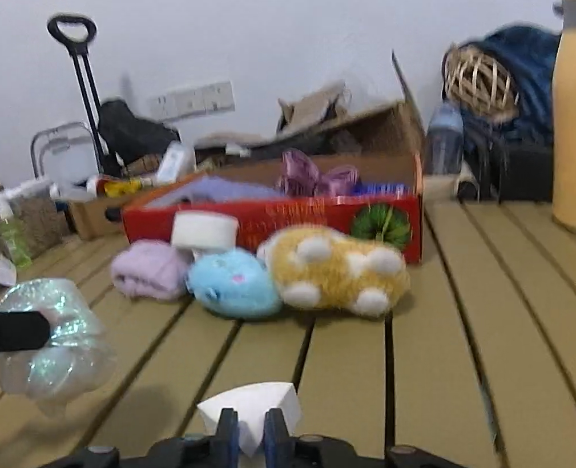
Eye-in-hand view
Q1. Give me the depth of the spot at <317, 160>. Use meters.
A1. approx. 0.607 meters

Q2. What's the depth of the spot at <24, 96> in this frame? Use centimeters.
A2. approx. 123.9 centimeters

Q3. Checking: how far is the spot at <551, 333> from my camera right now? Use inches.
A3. approx. 10.1 inches

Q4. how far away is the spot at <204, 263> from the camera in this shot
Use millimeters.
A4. approx. 352 millimeters

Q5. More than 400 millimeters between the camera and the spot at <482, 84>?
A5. yes

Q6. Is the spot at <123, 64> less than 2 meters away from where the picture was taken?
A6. yes

